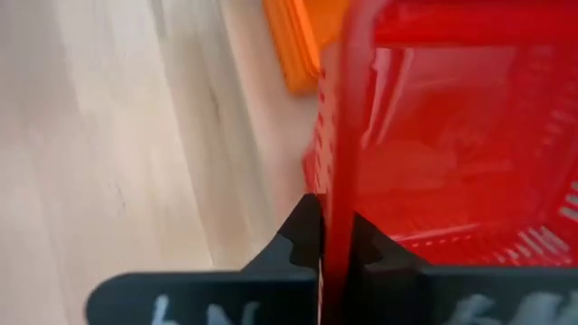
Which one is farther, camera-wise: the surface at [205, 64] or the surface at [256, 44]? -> surface at [205, 64]
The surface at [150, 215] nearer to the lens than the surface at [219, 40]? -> Yes.
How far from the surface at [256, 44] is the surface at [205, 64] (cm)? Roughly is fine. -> 16
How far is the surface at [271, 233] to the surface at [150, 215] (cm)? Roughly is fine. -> 14
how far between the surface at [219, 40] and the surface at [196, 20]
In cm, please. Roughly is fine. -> 4
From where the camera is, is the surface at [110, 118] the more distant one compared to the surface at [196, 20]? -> No.
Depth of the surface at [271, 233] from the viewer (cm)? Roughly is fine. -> 36
